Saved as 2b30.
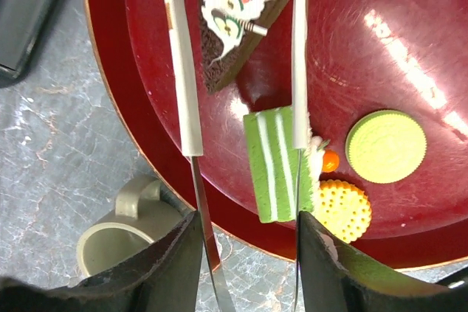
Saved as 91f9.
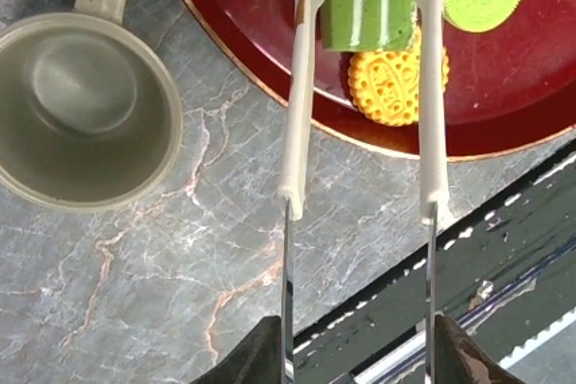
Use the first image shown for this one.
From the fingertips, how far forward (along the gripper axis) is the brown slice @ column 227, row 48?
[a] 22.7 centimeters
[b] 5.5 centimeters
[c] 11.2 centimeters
[b] 5.5 centimeters
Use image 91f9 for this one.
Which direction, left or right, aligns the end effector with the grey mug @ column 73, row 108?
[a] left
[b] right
[a] left
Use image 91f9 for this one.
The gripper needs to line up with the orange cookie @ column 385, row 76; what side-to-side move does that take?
1.2 centimeters right
